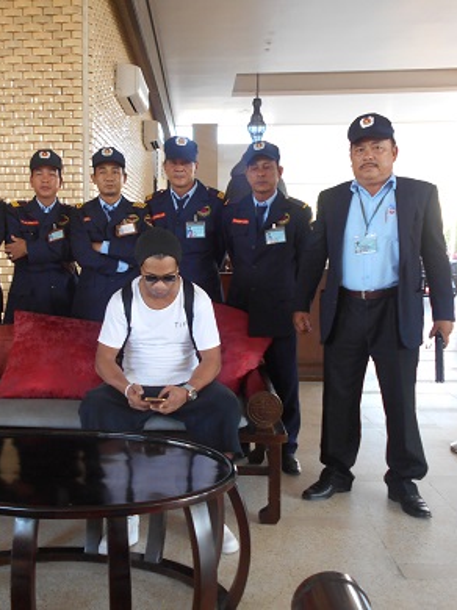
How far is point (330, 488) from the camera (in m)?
2.833
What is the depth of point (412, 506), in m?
2.661
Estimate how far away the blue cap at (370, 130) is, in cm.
264.9
